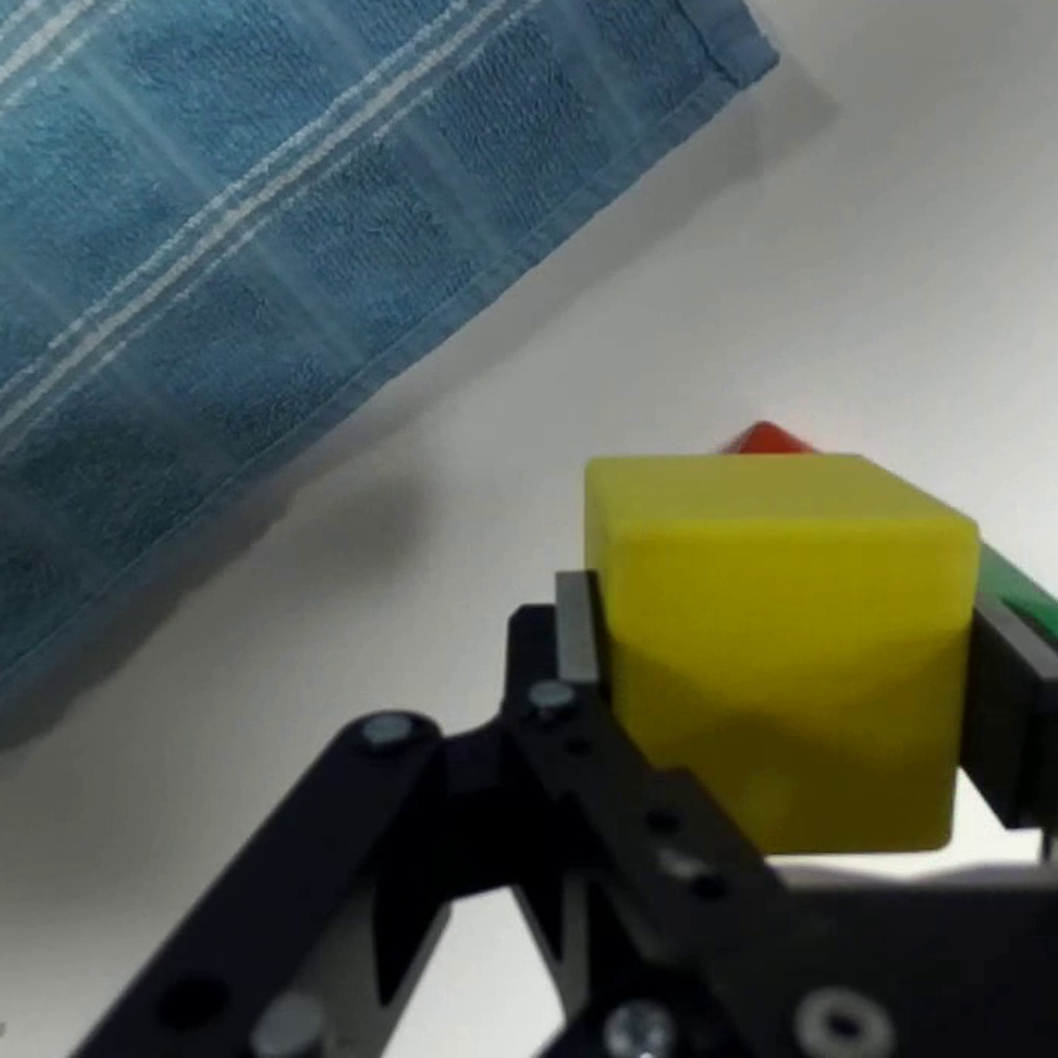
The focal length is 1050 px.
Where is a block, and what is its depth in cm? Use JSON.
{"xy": [783, 562], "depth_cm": 14.0}
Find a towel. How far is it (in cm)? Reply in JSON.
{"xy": [48, 213], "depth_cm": 26.1}
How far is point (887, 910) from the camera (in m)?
0.088
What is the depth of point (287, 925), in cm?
8.9
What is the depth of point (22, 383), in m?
0.278
